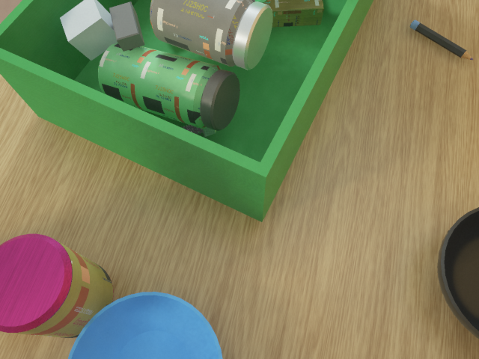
How far away from the viewer does the can near <49, 288> sit?
Answer:
0.301 metres
Give me the depth of the block near <126, 26>.
Answer:
0.409 metres
Please report the distance between the lens and pixel <48, 31>.
Answer:
0.437 metres
So how far is the can near <49, 288> from the jar near <171, 85>?
Answer:
0.212 metres
how far is it pixel <12, 233> to the block near <126, 26>
Answer:
0.250 metres
